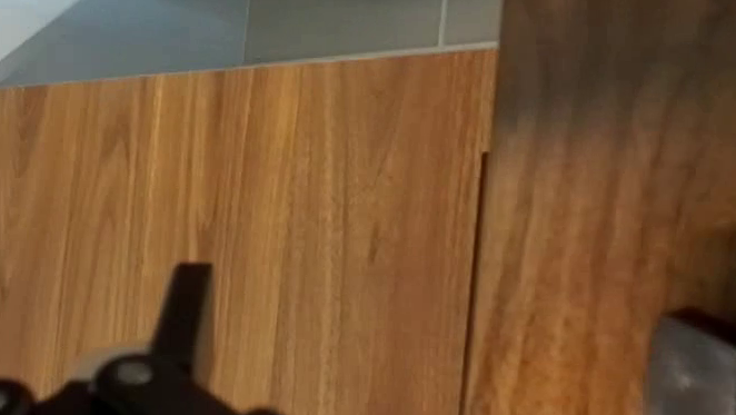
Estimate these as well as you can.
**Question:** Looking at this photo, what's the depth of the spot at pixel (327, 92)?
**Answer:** 44.3 cm

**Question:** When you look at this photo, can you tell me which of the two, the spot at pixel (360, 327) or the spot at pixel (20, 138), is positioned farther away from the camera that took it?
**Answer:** The spot at pixel (20, 138)

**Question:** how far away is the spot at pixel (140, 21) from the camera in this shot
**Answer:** 85.7 cm

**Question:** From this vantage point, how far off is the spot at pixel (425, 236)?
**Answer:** 39.8 cm

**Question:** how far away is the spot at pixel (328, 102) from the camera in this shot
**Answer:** 44.2 cm

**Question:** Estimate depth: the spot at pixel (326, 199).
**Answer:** 43.7 cm

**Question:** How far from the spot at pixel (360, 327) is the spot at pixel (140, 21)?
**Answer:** 56.6 cm

